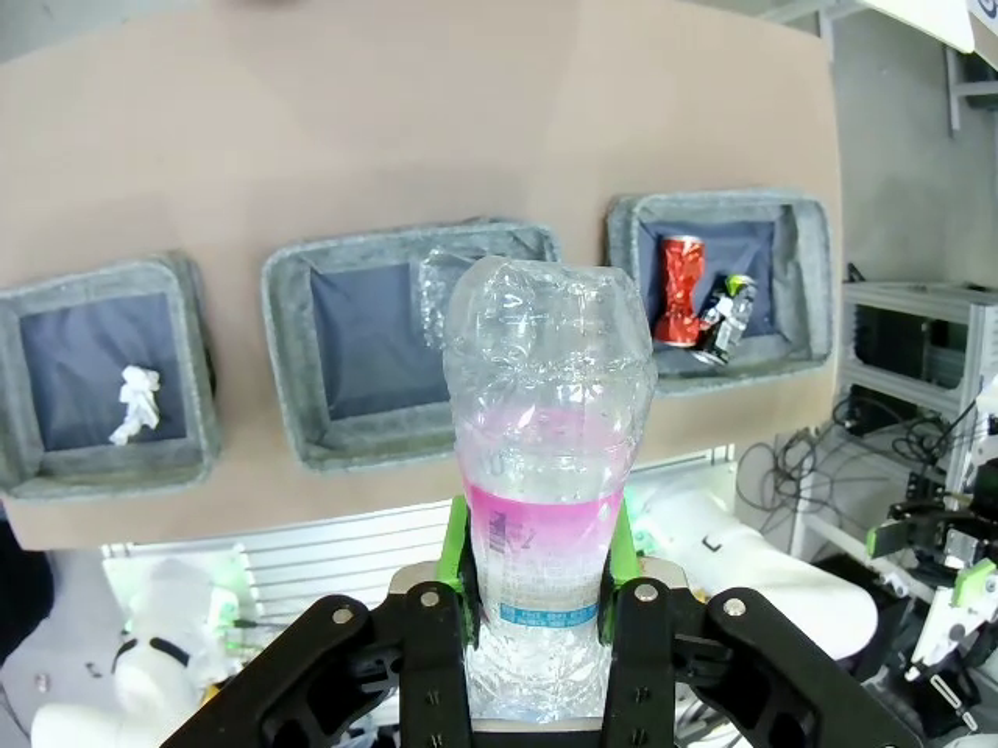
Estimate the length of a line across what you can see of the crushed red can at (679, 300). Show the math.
Actual size ≈ 12.6 cm
Opposite edges: (676, 345), (684, 236)
Apparent size = √((684 − 676)² + (345 − 236)²) = 109 px
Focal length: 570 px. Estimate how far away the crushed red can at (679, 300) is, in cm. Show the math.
Distance = focal length × actual size ÷ apparent size = 570 × 12.6 ÷ 109 = 65.9 cm
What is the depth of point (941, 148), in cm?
190.4
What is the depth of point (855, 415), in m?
1.83
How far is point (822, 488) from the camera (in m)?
2.05
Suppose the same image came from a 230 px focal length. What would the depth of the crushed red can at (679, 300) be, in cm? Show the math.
Distance = focal length × actual size ÷ apparent size = 230 × 12.6 ÷ 109 = 26.6 cm
